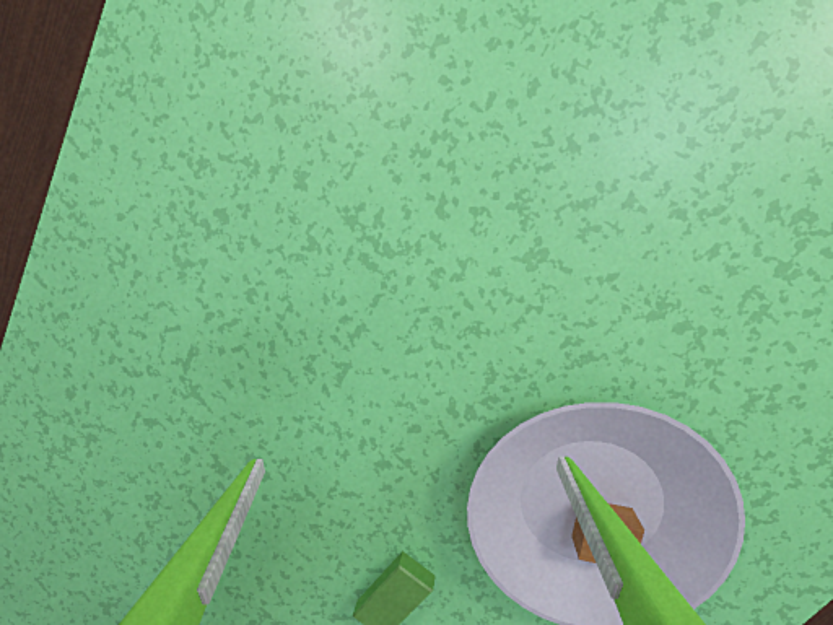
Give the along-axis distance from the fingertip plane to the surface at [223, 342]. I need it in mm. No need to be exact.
approximately 135 mm
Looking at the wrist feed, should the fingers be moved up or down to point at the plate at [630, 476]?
down
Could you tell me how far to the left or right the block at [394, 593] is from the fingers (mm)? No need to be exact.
left by 12 mm
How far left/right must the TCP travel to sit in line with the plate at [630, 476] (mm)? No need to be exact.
right by 133 mm
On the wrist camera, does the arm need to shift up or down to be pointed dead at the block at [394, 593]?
down
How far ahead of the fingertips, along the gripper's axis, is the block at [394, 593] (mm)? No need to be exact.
approximately 63 mm
